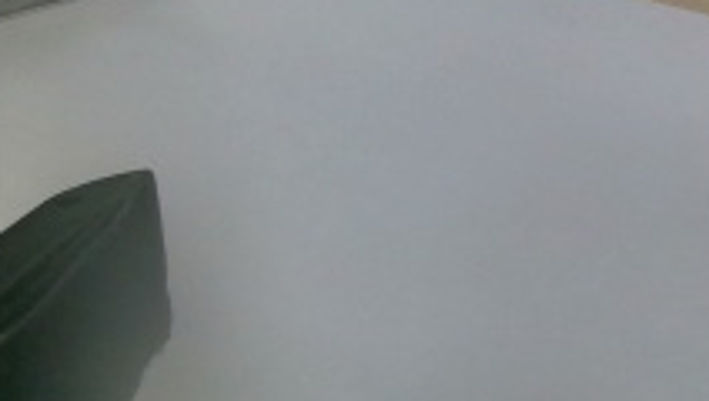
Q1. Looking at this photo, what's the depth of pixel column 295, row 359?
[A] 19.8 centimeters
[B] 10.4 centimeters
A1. [A]

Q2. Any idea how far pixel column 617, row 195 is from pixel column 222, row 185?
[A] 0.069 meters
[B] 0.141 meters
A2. [B]

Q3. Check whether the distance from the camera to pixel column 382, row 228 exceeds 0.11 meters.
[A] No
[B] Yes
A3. [B]

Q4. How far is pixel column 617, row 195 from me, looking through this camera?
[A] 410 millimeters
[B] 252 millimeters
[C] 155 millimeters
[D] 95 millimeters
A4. [B]

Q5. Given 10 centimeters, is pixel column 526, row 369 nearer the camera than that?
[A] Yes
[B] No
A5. [B]

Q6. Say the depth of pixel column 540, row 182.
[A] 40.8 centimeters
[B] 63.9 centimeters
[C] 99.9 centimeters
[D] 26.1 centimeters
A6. [D]

